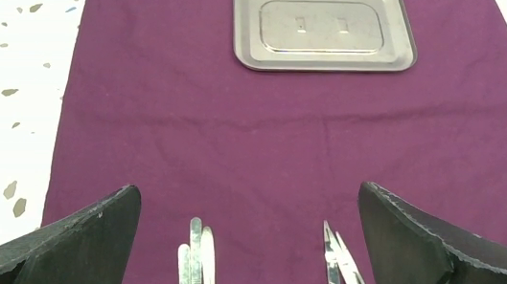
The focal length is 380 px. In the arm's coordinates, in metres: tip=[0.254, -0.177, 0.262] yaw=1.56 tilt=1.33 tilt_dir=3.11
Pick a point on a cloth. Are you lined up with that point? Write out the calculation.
Cloth: pixel (263, 155)
Where the gripper would land, going straight down: (242, 272)
Offset right in the picture ≈ 0.020 m
Offset up in the picture ≈ 0.125 m
Picture right, in the arm's axes = (cos(yaw), sin(yaw)) = (cos(1.56), sin(1.56)) = (0.011, 1.000)
Picture up, in the arm's axes = (-sin(yaw), cos(yaw)) = (-1.000, 0.011)
Move = offset right * picture right + offset up * picture up = 0.020 * (0.011, 1.000) + 0.125 * (-1.000, 0.011) = (-0.125, 0.021) m
Goal = tip + move = (0.254, -0.177) + (-0.125, 0.021) = (0.129, -0.156) m
Distance to move = sqrt((-0.125)^2 + 0.021^2) = 0.127 m
Lined up (within 0.02 m)? 0.127 >= 0.02, so no
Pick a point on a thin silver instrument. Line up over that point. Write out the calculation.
Thin silver instrument: pixel (208, 253)
Where the gripper would land, going straight down: (242, 272)
Offset right in the picture ≈ -0.034 m
Offset up in the picture ≈ 0.018 m
Picture right, in the arm's axes = (cos(yaw), sin(yaw)) = (cos(1.56), sin(1.56)) = (0.011, 1.000)
Picture up, in the arm's axes = (-sin(yaw), cos(yaw)) = (-1.000, 0.011)
Move = offset right * picture right + offset up * picture up = -0.034 * (0.011, 1.000) + 0.018 * (-1.000, 0.011) = (-0.018, -0.034) m
Goal = tip + move = (0.254, -0.177) + (-0.018, -0.034) = (0.236, -0.211) m
Distance to move = sqrt((-0.018)^2 + (-0.034)^2) = 0.038 m
Lined up before moving (within 0.02 m)? 0.038 >= 0.02, so no
